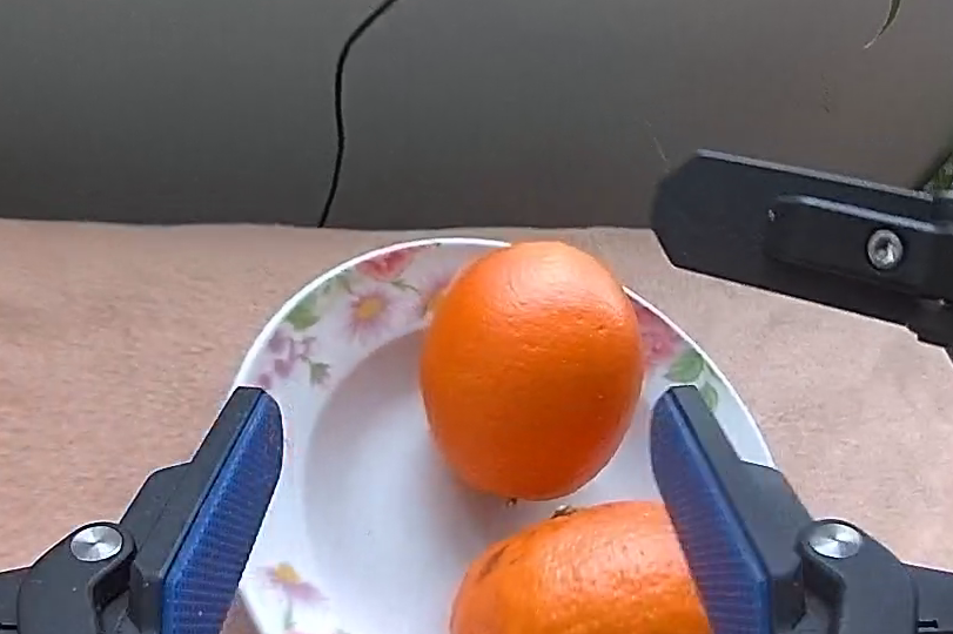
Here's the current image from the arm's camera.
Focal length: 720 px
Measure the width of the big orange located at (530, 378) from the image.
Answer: 0.062 meters
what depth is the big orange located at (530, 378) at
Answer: 0.183 meters
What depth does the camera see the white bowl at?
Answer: 0.188 meters
